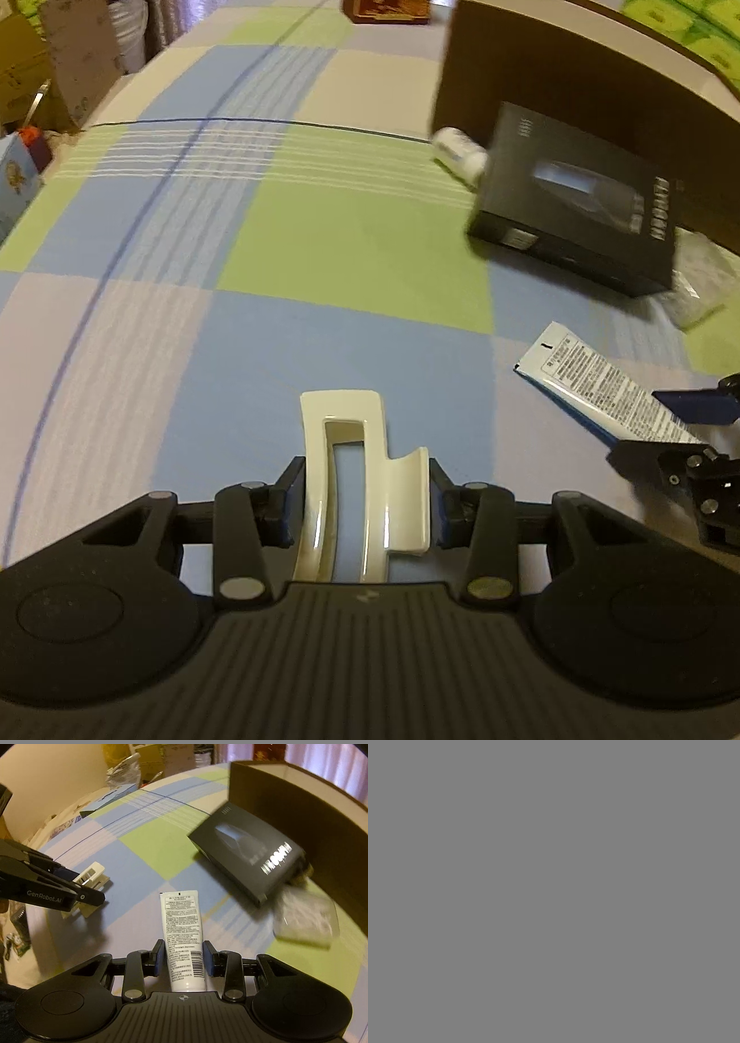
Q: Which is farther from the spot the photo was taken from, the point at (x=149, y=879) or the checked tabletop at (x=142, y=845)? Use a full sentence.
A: For the point at (x=149, y=879) versus the checked tabletop at (x=142, y=845), the deeper object is the checked tabletop at (x=142, y=845).
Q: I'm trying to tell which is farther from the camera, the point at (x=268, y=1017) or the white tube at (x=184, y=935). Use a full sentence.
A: Between the white tube at (x=184, y=935) and the point at (x=268, y=1017), the one that lies farther from the camera is the white tube at (x=184, y=935).
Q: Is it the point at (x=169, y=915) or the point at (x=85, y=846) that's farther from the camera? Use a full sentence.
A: Out of the point at (x=169, y=915) and the point at (x=85, y=846), the one further from the camera is the point at (x=85, y=846).
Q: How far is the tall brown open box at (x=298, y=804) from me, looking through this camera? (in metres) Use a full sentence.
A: Relative to the camera, the tall brown open box at (x=298, y=804) sits at a depth of 0.156 m.
